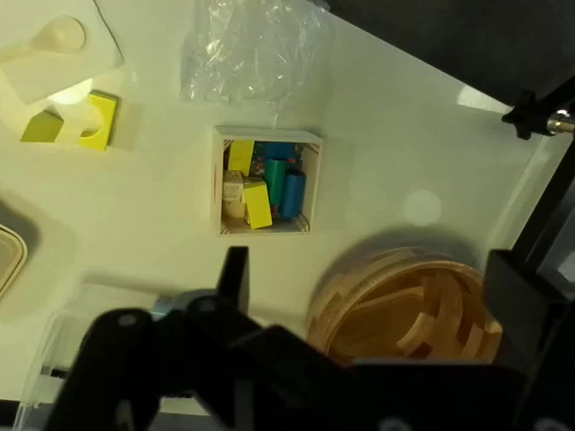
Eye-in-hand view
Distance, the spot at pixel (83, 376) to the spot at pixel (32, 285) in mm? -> 574mm
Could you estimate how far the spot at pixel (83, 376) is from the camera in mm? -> 88mm
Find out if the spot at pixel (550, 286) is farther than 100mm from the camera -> Yes
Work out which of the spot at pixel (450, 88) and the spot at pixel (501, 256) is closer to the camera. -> The spot at pixel (501, 256)
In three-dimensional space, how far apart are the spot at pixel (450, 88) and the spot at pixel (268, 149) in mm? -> 301mm
